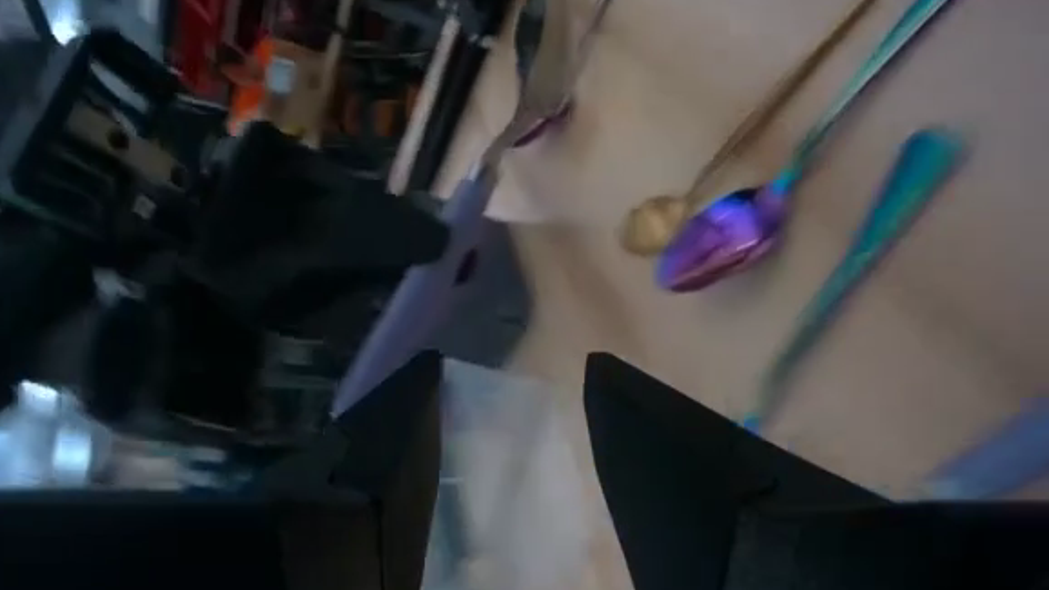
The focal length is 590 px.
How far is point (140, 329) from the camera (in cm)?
20.9
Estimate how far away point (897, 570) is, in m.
0.040
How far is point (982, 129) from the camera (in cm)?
19.9
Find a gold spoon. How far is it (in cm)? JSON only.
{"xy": [656, 218], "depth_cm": 32.3}
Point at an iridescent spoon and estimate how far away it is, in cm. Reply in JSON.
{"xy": [930, 155], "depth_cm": 21.1}
